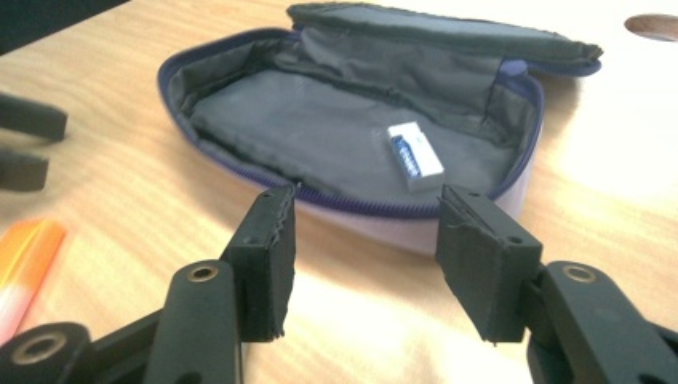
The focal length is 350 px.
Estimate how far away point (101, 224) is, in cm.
19.7
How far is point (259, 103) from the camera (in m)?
0.24
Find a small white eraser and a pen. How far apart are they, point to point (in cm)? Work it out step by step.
Small white eraser: at (410, 146), depth ≈ 18.5 cm
Pen: at (31, 240), depth ≈ 17.6 cm
Difference in the image plane ≈ 20.1 cm
Depth difference = 18.5 - 17.6 = 0.9 cm
Distance = sqrt(difference in the image plane^2 + depth difference^2) = sqrt(20.1^2 + 0.9^2) = 20.1 cm
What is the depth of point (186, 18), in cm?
38.9
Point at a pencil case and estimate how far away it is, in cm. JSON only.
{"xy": [285, 100], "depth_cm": 24.3}
